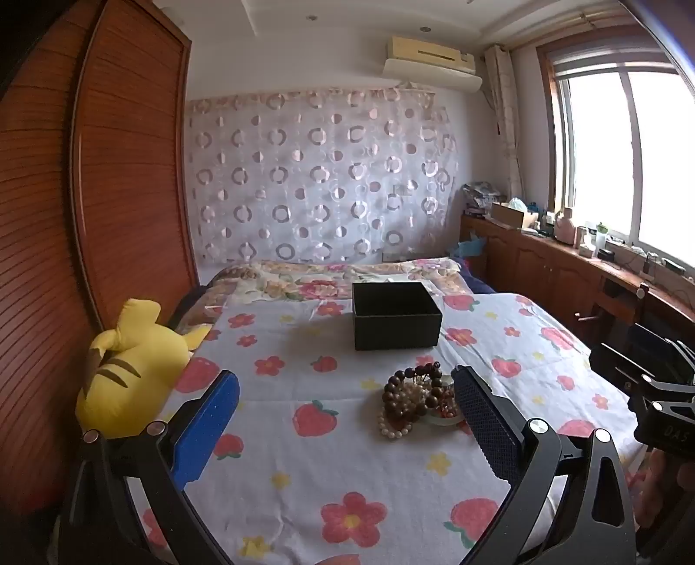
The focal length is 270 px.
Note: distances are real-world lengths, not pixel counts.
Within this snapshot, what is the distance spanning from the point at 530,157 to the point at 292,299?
2.144m

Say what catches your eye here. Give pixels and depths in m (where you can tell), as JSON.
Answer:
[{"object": "wooden wardrobe", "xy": [130, 174]}, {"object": "floral quilt", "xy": [330, 278], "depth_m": 1.377}, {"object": "yellow plush toy", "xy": [126, 374], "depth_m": 0.414}]

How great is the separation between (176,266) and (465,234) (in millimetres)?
2192

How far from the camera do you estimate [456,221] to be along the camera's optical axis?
7.288ft

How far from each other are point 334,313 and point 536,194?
2126 mm

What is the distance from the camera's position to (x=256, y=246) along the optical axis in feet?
6.952

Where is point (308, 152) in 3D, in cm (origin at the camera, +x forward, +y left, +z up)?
(186.9, 30.1, 111.7)

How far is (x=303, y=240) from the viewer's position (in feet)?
7.064

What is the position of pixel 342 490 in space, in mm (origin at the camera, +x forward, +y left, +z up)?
(189, 4, -171)

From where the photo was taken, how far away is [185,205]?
1097mm

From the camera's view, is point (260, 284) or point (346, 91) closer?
point (260, 284)

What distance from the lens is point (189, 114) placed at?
1.556 m

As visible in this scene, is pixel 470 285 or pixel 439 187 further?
pixel 439 187

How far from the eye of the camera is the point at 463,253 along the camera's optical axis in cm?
187.6

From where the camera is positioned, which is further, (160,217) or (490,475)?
(160,217)

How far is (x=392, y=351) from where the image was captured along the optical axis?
1.245ft

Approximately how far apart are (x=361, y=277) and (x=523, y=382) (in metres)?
1.138

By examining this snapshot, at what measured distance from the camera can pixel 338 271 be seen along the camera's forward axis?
1.469m
